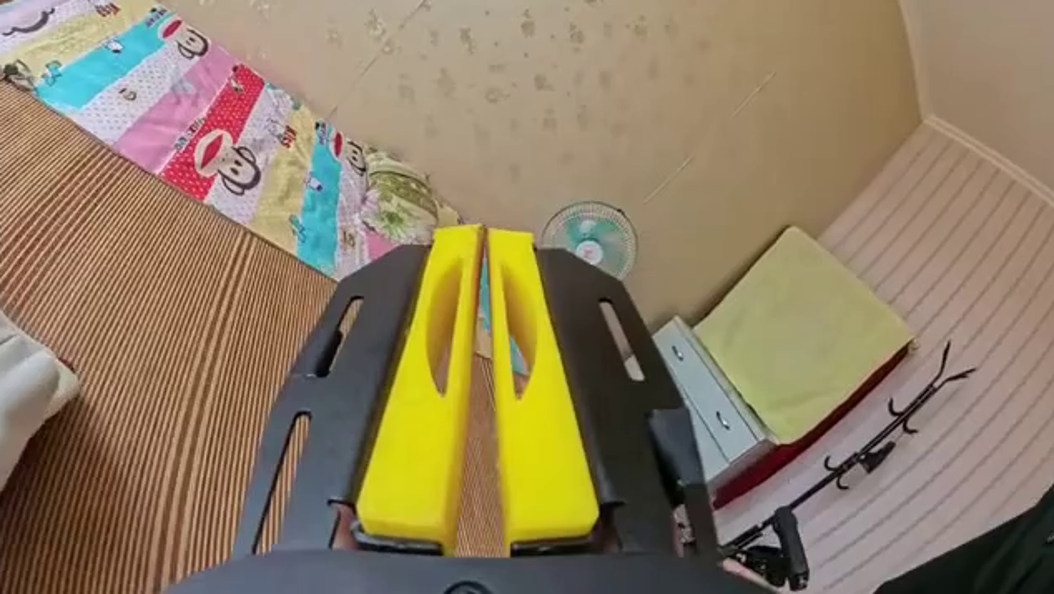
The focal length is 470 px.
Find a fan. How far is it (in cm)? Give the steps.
Position in the image: (597, 233)
Endpoints: (554, 217), (635, 250)
Apparent size = sqrt((635 - 554)^2 + (250 - 217)^2) = 87 px
Physical size ≈ 39.1 cm
Distance from the camera = focal length * physical size / apparent size = 470 * 39.1 / 87 = 211.2 cm
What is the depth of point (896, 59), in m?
2.213
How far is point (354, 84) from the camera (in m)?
1.759
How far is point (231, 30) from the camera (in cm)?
153.0
